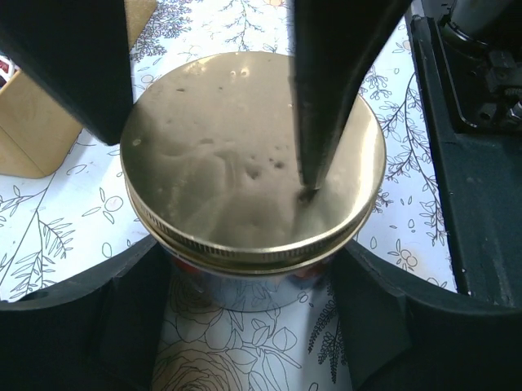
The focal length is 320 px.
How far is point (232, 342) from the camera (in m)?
0.131
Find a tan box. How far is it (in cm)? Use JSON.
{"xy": [38, 132], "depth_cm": 15.8}
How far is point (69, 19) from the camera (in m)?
0.079
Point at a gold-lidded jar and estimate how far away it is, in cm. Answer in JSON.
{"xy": [209, 162], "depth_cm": 9.3}
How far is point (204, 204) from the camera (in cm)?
8.6
